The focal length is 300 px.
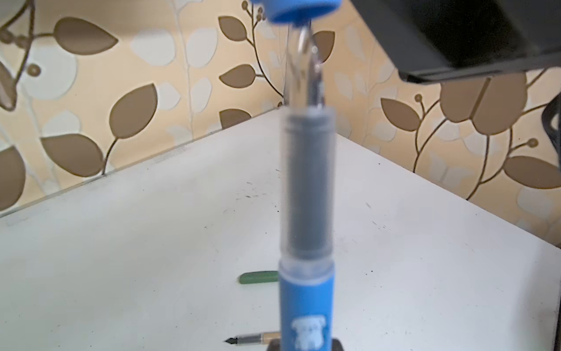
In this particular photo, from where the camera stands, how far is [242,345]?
1.131 ft

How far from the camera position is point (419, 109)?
0.648 metres

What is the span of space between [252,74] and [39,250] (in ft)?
1.778

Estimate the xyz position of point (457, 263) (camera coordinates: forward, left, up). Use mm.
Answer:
(447, -288, -133)

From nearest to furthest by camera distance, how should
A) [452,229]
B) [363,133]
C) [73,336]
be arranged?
1. [73,336]
2. [452,229]
3. [363,133]

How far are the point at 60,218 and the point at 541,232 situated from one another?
2.868 feet

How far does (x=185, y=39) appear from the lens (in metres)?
0.610

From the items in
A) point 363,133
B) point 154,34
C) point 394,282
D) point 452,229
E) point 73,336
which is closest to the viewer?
point 73,336

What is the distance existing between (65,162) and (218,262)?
337mm

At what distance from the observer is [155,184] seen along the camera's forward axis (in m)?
0.565

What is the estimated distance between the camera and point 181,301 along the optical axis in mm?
387

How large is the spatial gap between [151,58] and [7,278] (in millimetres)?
387

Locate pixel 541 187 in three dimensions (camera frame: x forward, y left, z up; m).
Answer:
(0.525, -0.508, -0.021)

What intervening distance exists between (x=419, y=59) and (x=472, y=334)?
41.5cm

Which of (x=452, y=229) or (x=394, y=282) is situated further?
(x=452, y=229)

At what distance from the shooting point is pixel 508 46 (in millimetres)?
71

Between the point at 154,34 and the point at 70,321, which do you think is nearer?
the point at 70,321

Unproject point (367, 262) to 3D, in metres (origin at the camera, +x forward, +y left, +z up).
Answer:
(0.442, -0.138, -0.127)

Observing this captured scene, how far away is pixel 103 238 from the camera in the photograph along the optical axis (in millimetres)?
462

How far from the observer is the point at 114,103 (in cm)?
56.7

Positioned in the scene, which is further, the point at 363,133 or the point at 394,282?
the point at 363,133

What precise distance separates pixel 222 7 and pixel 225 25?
32mm

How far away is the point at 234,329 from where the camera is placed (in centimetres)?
36.0
